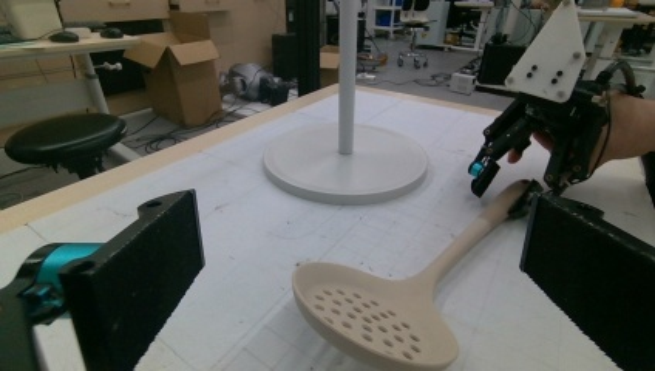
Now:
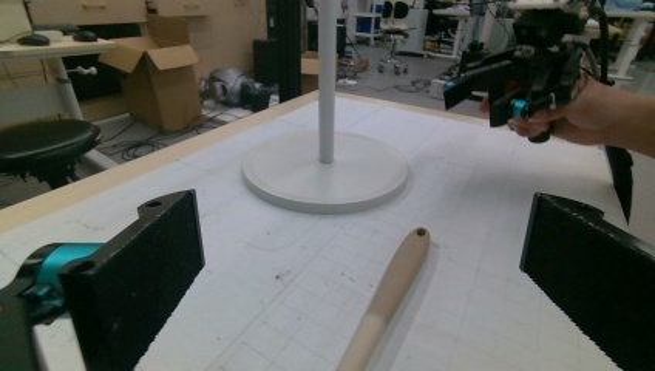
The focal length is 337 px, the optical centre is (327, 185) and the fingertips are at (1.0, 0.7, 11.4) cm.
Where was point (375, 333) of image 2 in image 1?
[393, 321]
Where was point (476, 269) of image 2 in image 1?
[496, 261]
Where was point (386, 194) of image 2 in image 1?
[406, 186]
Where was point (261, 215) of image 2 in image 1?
[282, 205]
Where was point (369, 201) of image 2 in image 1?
[389, 193]
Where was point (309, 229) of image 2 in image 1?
[329, 219]
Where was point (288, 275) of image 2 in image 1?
[308, 263]
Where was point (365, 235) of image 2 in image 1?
[384, 226]
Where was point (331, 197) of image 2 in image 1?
[350, 188]
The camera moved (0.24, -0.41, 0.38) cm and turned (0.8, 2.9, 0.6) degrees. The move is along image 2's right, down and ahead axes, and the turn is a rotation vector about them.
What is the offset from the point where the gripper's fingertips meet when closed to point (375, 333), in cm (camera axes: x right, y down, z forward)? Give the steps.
Match in image 1: (393, 321)
Lens distortion: small
Without the rotation = (393, 321) rotated by (-0.8, -2.9, -0.6) degrees = (377, 325)
Parallax in y = 325 - 333 = -8 px, too small to triangulate
Depth ≈ 21.6 cm
Right of the camera = (x - centre x) * depth / focal length = (375 - 327) * 21.6 / 337 = 3.1 cm
Down from the camera = (y - centre y) * depth / focal length = (333 - 185) * 21.6 / 337 = 9.5 cm
Offset = (right, down, depth) - fingertips = (3.1, 9.5, 21.6) - (1.0, 0.7, 11.4) = (2.1, 8.8, 10.2) cm
Would closing now pinch that exact spot? no
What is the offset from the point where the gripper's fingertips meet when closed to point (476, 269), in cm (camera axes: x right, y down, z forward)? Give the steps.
Match in image 1: (496, 261)
Lens distortion: small
Without the rotation = (496, 261) rotated by (-0.8, -2.9, -0.6) degrees = (476, 262)
Parallax in y = 262 - 269 = -7 px, too small to triangulate
Depth ≈ 28.6 cm
Right of the camera = (x - centre x) * depth / focal length = (476 - 327) * 28.6 / 337 = 12.6 cm
Down from the camera = (y - centre y) * depth / focal length = (269 - 185) * 28.6 / 337 = 7.1 cm
Offset = (right, down, depth) - fingertips = (12.6, 7.1, 28.6) - (1.0, 0.7, 11.4) = (11.6, 6.4, 17.2) cm
Would closing now pinch that exact spot? no
